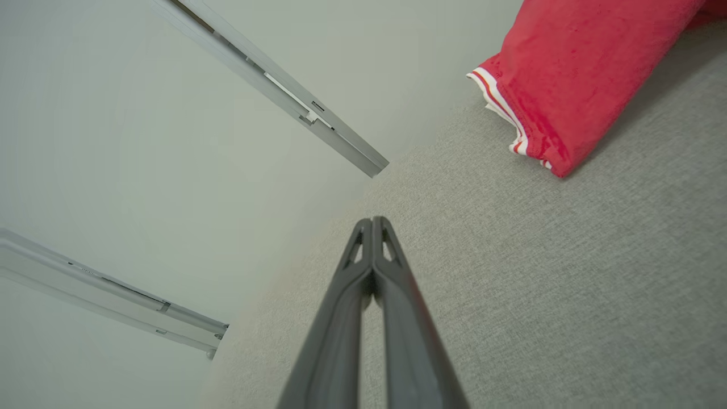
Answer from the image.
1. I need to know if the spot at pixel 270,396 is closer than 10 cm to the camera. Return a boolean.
False
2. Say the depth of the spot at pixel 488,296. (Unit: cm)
Around 19.3 cm.
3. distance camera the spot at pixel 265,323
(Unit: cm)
46.0 cm, roughly.
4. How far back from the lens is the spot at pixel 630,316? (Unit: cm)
Looks like 13.4 cm.
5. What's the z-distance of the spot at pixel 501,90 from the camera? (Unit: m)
The depth is 0.238 m.
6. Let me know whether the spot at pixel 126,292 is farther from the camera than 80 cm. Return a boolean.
True
